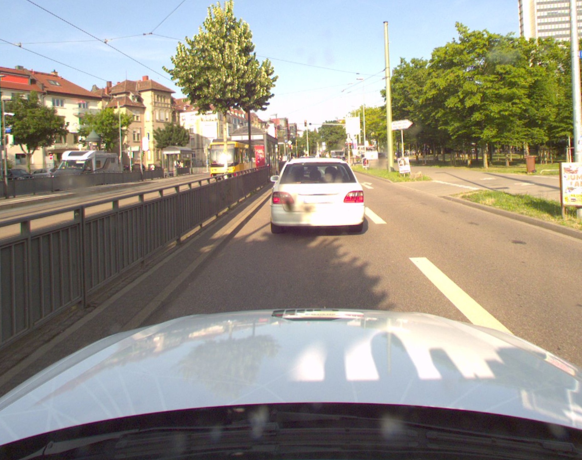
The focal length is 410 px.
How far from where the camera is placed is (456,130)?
92.2 ft

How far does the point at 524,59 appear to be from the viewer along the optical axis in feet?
79.3

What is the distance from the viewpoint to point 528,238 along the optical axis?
6.96 metres

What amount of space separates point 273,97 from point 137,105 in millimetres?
72059

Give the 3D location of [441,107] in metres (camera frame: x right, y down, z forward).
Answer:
(11.59, -9.26, 30.03)

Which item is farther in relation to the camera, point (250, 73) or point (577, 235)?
point (250, 73)

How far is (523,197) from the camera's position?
11.4 metres

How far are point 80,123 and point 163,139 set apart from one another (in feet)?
52.5

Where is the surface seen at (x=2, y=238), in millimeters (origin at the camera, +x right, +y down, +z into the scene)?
(-2026, 44, 2985)

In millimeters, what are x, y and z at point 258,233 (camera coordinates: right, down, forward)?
(-650, 26, 8237)

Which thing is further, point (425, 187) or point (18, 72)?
point (18, 72)

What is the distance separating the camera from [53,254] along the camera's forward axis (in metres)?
3.55

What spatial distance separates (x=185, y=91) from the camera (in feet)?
40.0

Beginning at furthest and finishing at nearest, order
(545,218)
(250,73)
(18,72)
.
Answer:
(18,72) → (250,73) → (545,218)

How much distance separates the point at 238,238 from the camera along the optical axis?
7724mm

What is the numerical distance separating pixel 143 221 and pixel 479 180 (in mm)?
17166

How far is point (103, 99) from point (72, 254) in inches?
3286

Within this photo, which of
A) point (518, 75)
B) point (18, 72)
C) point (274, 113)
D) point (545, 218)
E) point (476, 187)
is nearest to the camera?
point (545, 218)

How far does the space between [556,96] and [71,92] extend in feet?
222

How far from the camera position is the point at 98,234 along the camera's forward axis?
427 cm

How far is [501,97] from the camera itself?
2671 centimetres

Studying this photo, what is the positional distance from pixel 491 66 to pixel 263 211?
76.2 ft

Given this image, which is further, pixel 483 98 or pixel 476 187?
pixel 483 98
